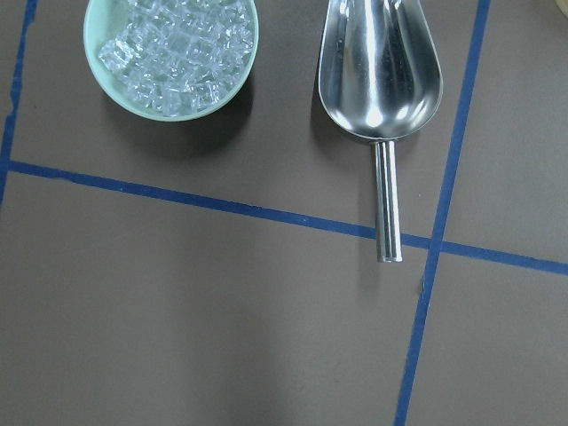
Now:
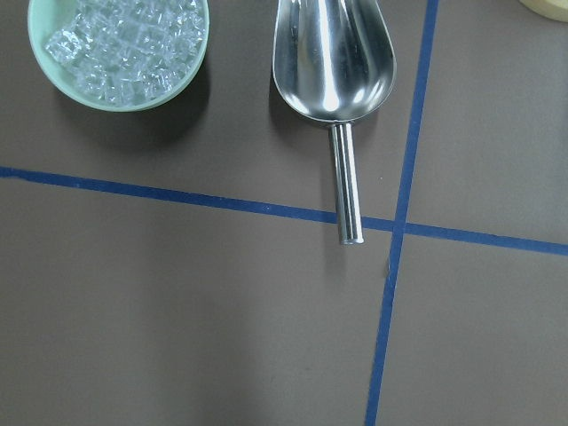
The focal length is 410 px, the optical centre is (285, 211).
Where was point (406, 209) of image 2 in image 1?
[443, 228]
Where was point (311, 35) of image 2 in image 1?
[357, 51]
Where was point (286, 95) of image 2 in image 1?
[330, 110]
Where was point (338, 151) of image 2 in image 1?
[380, 168]
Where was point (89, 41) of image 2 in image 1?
[139, 50]
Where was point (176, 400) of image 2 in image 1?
[205, 403]
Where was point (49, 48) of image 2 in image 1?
[102, 56]
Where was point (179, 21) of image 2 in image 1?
[228, 34]
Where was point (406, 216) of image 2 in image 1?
[444, 235]
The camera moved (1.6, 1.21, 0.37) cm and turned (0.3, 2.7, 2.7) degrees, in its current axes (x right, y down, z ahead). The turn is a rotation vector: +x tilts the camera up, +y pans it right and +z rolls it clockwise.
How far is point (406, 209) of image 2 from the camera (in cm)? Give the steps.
Same point in image 1: (443, 228)
Lens distortion: small
Without the rotation = (443, 228) rotated by (-0.3, -2.7, -2.7) degrees = (422, 223)
Shift in x = 422 - 406 = 16 px
Pixels from centre = 422 - 285 = 137 px
Depth = (focal length · move right - pixels from centre · move ahead) / shift = (410 · 1.6 - 137 · 0.37) / 16 = (656 - 50.69) / 16 = 605.31 / 16 = 37.8 cm
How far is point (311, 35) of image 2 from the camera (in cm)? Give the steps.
Same point in image 1: (357, 51)
Lens distortion: small
Without the rotation = (357, 51) rotated by (-0.3, -2.7, -2.7) degrees = (330, 52)
Shift in x = 330 - 311 = 19 px
Pixels from centre = 330 - 285 = 45 px
Depth = (focal length · move right - pixels from centre · move ahead) / shift = (410 · 1.6 - 45 · 0.37) / 19 = (656 - 16.65) / 19 = 639.35 / 19 = 33.6 cm
